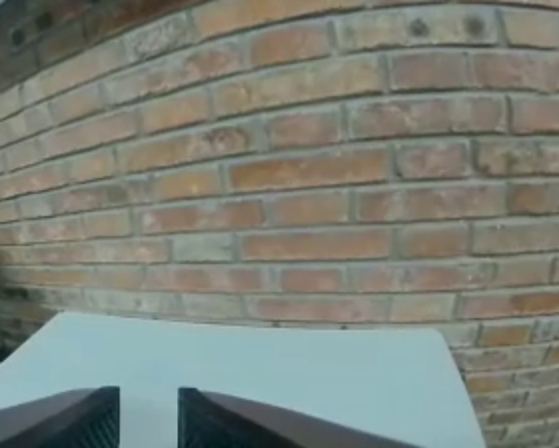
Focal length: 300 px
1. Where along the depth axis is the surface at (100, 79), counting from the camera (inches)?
16.5
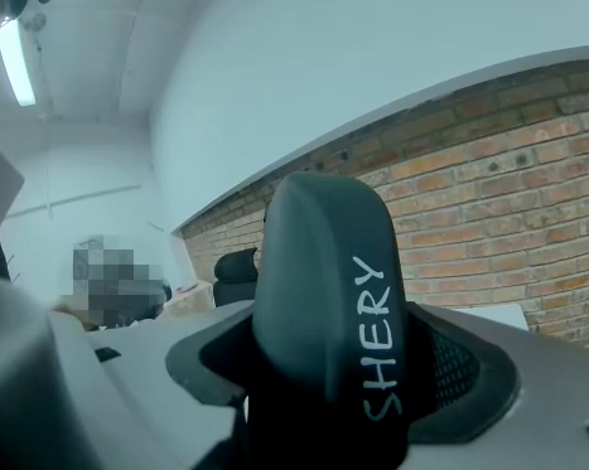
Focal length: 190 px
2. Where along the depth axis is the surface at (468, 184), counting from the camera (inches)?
15.2
